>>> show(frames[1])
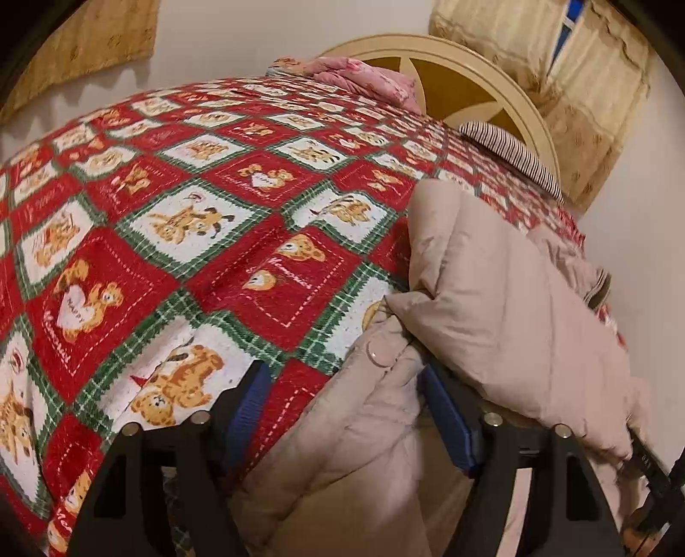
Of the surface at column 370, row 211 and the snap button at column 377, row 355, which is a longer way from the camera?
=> the surface at column 370, row 211
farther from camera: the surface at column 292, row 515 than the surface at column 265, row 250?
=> no
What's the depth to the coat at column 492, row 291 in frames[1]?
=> 12 cm
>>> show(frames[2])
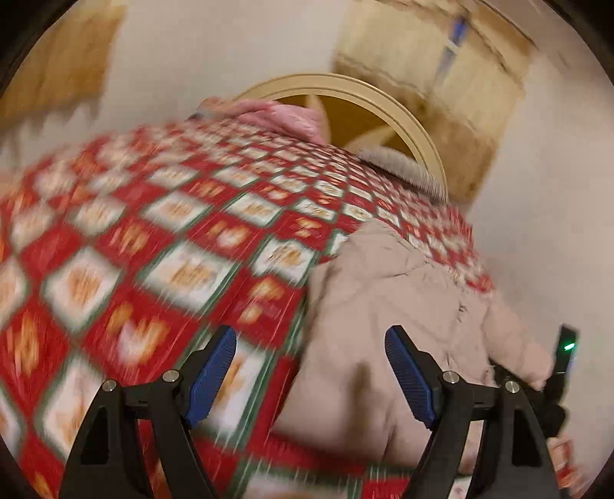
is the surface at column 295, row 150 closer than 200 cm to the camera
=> yes
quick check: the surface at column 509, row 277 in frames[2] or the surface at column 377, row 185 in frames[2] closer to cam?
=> the surface at column 377, row 185 in frames[2]
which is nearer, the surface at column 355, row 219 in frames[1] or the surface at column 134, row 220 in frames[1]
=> the surface at column 134, row 220 in frames[1]
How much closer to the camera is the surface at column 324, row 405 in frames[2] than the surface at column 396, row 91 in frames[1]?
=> 77 cm
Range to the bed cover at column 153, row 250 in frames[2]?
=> 23 cm
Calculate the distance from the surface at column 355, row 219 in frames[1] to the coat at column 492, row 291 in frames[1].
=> 13 cm
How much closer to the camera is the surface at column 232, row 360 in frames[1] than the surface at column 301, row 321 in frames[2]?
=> 12 cm
